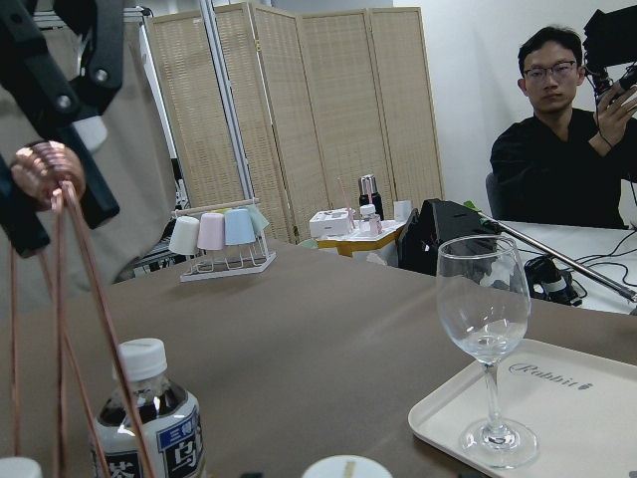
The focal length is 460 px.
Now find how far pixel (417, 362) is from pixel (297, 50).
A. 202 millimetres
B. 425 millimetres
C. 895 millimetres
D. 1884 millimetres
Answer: D
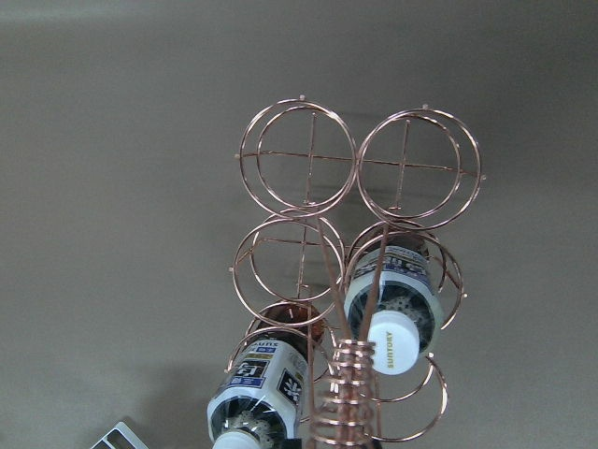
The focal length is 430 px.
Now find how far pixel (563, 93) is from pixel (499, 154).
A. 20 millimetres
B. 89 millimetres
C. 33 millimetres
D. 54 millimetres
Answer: B
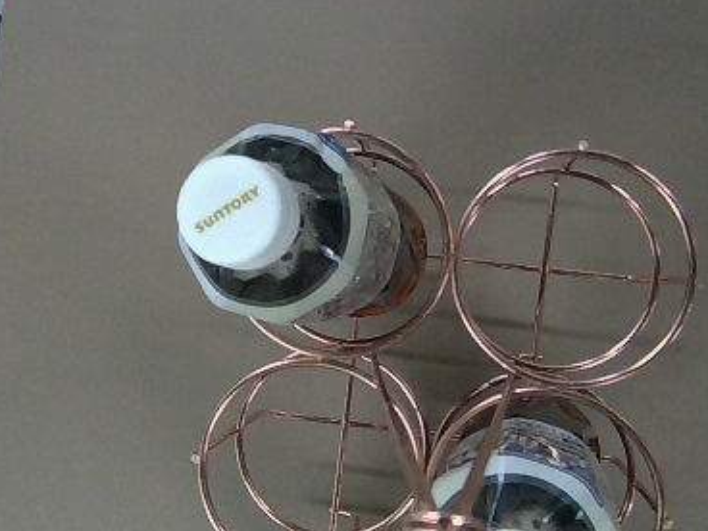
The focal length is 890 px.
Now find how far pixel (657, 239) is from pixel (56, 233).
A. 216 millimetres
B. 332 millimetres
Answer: B
